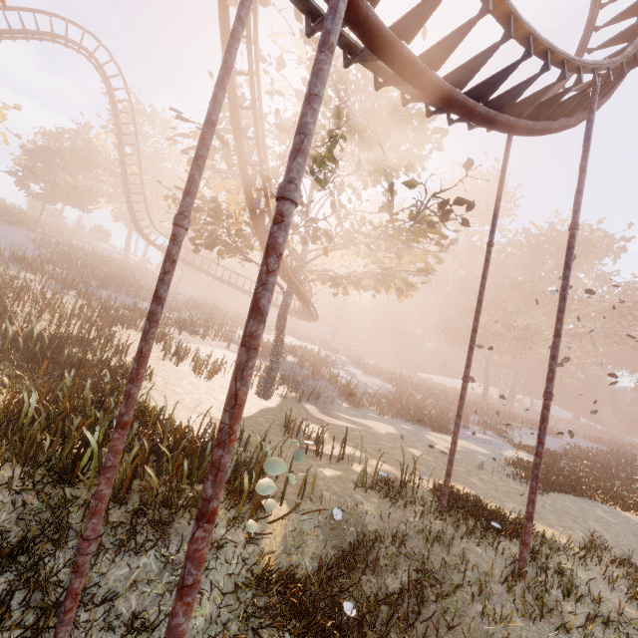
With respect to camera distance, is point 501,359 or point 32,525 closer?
point 32,525

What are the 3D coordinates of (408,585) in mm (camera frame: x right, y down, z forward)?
(1731, 5172, 6188)

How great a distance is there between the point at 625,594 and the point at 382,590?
6013mm

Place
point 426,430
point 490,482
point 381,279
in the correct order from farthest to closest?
point 426,430 > point 381,279 > point 490,482

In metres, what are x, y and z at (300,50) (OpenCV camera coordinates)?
(-0.83, -12.11, 14.38)

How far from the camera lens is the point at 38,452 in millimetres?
5574

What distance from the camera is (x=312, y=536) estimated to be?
704 centimetres

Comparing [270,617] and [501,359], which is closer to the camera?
[270,617]

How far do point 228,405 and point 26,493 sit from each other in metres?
5.27

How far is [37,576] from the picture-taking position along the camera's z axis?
4102mm

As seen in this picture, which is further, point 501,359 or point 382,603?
point 501,359

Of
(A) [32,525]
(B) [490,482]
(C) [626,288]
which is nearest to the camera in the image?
(A) [32,525]

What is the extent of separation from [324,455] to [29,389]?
9.08 metres

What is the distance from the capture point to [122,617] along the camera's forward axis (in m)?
4.33

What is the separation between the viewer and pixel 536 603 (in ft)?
19.1

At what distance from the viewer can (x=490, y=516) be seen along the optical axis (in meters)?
9.02

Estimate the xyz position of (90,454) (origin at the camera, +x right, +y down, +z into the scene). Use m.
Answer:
(-4.22, 2.49, 5.88)

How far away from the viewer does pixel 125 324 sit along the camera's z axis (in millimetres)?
19797

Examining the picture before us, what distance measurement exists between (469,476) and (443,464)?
1144 mm

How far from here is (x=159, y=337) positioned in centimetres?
1995

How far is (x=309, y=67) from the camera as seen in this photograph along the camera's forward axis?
51.5 feet

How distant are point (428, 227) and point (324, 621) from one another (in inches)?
575

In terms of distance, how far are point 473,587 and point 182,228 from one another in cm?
814
